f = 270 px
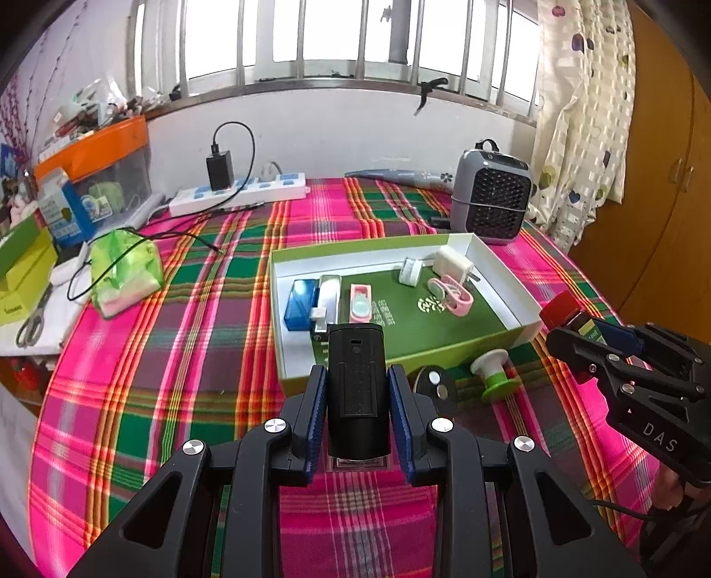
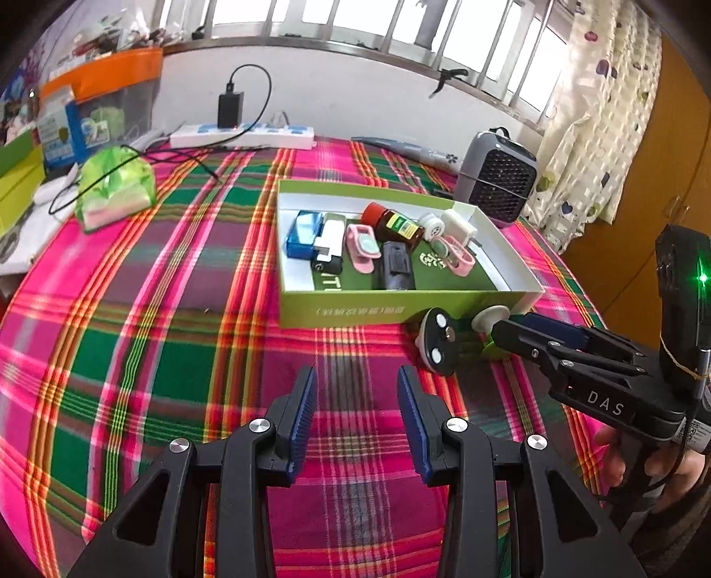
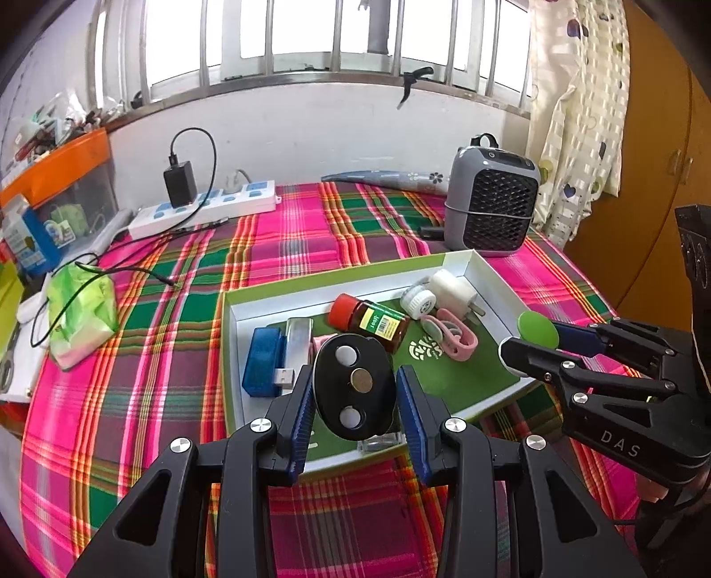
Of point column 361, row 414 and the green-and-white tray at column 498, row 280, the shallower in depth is point column 361, row 414.
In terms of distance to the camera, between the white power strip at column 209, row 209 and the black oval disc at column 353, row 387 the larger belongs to the white power strip.
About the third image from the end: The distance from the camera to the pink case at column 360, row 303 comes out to 23.1cm.
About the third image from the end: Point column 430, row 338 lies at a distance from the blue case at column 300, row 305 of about 11.8cm.
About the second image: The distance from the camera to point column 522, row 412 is 16.8cm.
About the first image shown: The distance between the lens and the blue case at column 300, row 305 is 23.3cm.
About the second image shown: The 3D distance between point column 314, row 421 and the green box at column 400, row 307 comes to 9.0cm.
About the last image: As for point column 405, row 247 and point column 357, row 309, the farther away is point column 405, row 247.
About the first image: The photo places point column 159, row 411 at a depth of 16.5cm.
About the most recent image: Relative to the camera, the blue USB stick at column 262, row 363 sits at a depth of 17.8cm.
